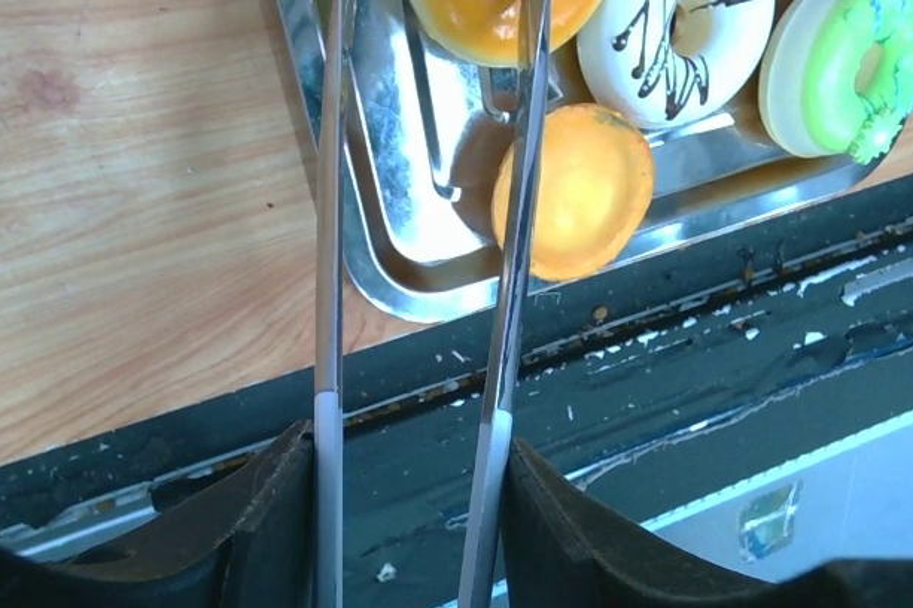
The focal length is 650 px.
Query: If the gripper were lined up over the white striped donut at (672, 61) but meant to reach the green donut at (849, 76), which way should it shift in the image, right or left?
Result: right
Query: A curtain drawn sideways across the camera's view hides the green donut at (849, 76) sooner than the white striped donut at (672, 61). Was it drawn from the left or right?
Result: right
